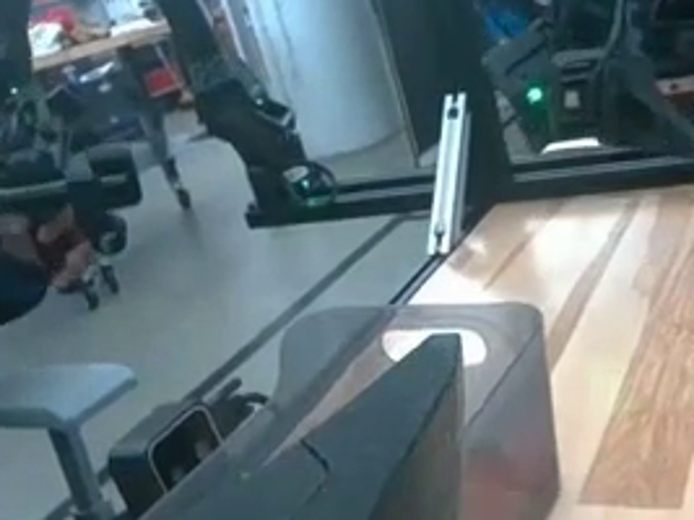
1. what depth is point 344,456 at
7.5 cm
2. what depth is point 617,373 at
44.4 cm
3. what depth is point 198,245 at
404.0 cm
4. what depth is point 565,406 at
43.2 cm
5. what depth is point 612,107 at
49.4 cm
